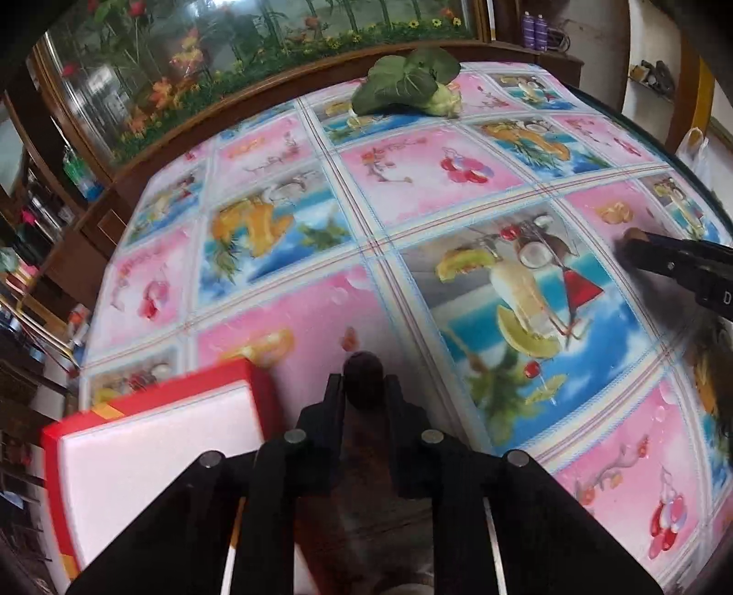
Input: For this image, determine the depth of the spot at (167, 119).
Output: About 716 millimeters.
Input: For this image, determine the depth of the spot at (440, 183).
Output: About 196 millimeters.
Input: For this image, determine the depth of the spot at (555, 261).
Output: About 143 millimeters.
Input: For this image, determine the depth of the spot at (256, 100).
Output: About 783 millimeters.
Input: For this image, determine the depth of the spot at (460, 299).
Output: About 145 millimeters.
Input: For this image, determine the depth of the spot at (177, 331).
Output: About 176 millimeters.
